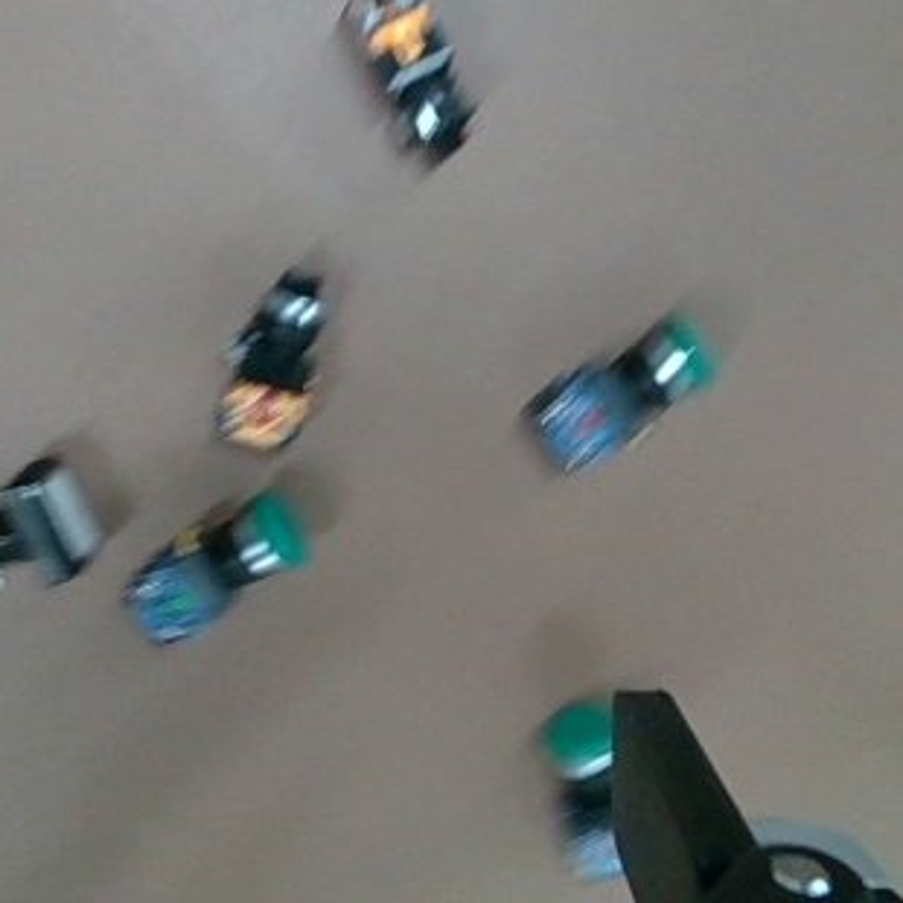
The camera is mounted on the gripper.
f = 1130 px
The push buttons near (219, 578) — real length? Roughly 0.086 m at its longest.
Give your best guess for how wide the push buttons near (219, 578) is. That'd be about 0.037 m.
